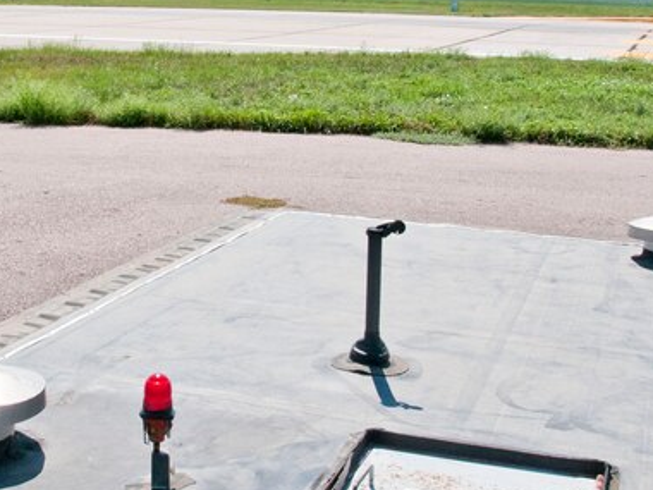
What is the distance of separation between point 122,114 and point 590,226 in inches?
286

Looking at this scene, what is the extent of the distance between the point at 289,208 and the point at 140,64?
14.5 meters

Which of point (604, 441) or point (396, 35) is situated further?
point (396, 35)

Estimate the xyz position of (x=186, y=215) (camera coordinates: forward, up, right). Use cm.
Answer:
(931, 23, -112)

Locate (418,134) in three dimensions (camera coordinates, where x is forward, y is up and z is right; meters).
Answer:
(14.09, 1.32, 1.08)

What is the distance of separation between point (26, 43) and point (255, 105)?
1694 cm

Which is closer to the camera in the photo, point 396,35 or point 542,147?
point 542,147

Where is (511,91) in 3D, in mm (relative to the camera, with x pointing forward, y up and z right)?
(18808, 2429, 2897)

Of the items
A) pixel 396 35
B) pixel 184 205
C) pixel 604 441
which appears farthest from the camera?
pixel 396 35

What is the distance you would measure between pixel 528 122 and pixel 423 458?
33.6 ft

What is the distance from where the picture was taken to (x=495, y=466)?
184 inches

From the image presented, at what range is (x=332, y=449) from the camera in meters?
4.67

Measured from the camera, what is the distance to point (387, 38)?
38617 millimetres

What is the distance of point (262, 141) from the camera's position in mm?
13468

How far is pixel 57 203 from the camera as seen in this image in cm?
970

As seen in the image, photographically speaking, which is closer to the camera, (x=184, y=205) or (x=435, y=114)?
(x=184, y=205)

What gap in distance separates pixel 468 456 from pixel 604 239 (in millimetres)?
4490

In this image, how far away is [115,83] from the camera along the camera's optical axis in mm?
18341

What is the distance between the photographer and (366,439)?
4.77 meters

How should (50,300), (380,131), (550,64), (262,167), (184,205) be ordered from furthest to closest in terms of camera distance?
(550,64) → (380,131) → (262,167) → (184,205) → (50,300)

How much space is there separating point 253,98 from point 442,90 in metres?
3.39

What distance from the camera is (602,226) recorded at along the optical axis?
947cm

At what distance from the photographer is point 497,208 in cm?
997
